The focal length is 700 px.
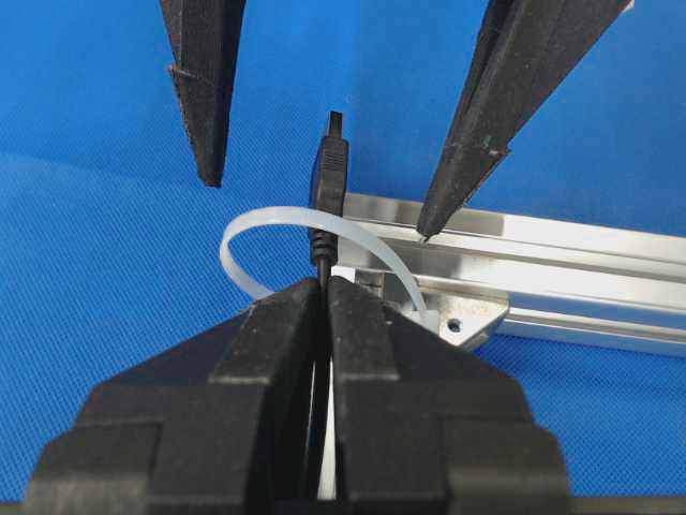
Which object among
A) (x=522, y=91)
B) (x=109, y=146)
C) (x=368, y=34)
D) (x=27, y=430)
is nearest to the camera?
(x=522, y=91)

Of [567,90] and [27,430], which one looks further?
[567,90]

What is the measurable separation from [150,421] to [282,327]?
0.039 metres

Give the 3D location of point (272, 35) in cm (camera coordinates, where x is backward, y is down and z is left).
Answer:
(-29.1, -9.7, 2.7)

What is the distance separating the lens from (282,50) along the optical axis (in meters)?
0.286

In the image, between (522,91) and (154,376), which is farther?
(522,91)

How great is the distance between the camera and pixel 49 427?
20.0 centimetres

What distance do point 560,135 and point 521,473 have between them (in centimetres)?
22.1

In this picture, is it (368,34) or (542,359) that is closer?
(542,359)

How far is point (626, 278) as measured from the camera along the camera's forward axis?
206mm

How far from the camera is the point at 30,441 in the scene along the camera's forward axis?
19.8 cm

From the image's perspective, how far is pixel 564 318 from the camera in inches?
8.35

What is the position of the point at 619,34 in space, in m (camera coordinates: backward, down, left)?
(-0.302, -0.101, -0.122)

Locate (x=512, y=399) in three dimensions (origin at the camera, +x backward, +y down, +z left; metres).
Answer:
(-0.083, 0.016, -0.021)

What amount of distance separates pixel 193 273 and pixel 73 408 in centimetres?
5.6

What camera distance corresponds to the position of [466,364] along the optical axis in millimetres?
94

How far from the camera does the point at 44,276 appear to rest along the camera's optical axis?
22.5cm

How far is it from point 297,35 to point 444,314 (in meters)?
0.151

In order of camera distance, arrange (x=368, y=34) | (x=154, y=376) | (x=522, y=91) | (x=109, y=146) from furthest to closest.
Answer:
(x=368, y=34) > (x=109, y=146) > (x=522, y=91) > (x=154, y=376)

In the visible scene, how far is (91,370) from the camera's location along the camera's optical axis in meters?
0.210

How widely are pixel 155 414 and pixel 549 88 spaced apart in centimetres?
8.3

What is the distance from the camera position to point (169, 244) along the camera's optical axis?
0.769 ft

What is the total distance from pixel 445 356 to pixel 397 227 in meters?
0.115
